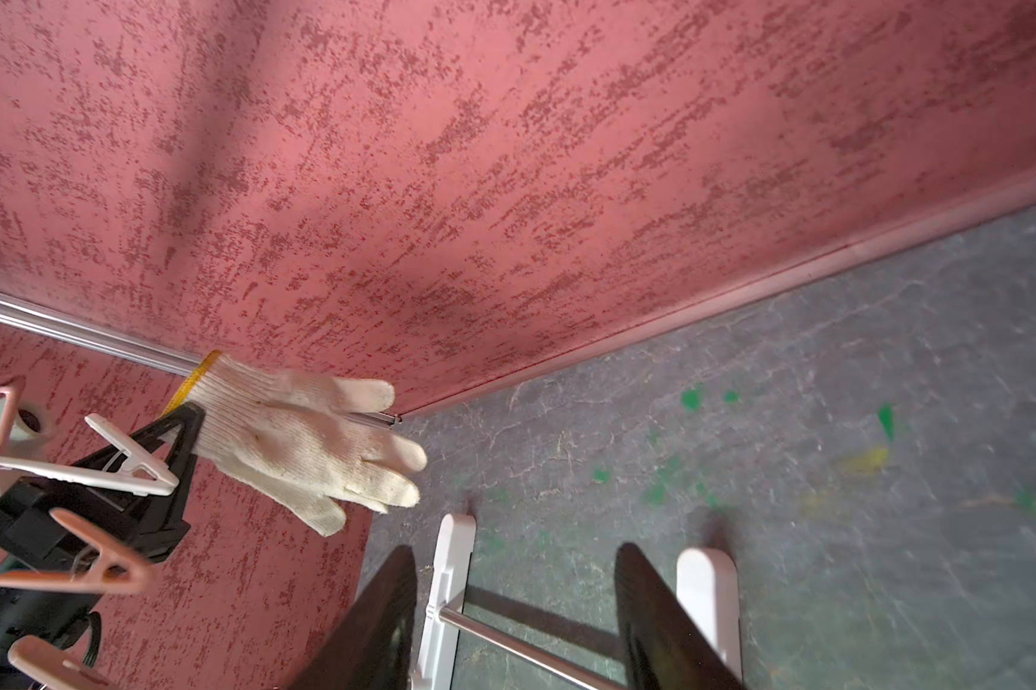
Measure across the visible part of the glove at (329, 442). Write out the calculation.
Real size: about 20.2 cm
Edges: (202, 362), (418, 499)
Apparent size = sqrt((418 - 202)^2 + (499 - 362)^2) = 256 px
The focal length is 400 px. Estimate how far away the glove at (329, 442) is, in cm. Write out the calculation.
Distance = focal length * real size / apparent size = 400 * 20.2 / 256 = 31.6 cm
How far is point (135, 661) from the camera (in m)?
0.63
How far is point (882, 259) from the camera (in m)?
0.35
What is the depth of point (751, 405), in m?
0.38
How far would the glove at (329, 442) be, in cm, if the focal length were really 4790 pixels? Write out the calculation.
Distance = focal length * real size / apparent size = 4790 * 20.2 / 256 = 378.0 cm
